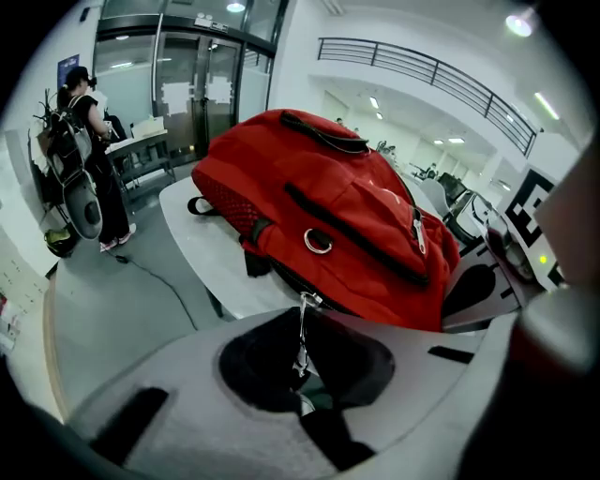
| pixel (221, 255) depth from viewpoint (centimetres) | 14.6 |
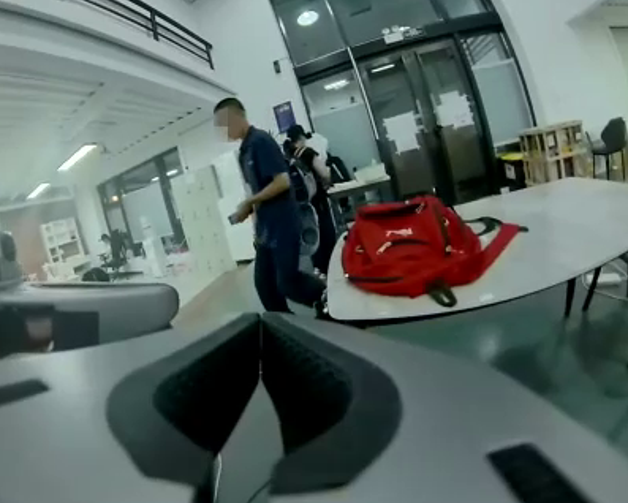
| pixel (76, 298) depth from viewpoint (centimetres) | 8.5 |
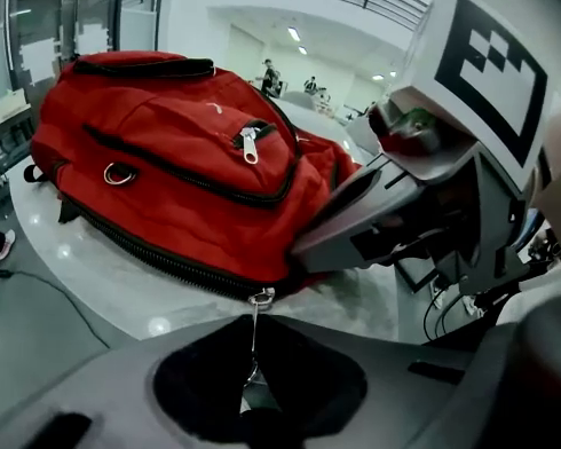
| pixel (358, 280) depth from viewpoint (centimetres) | 16.4 |
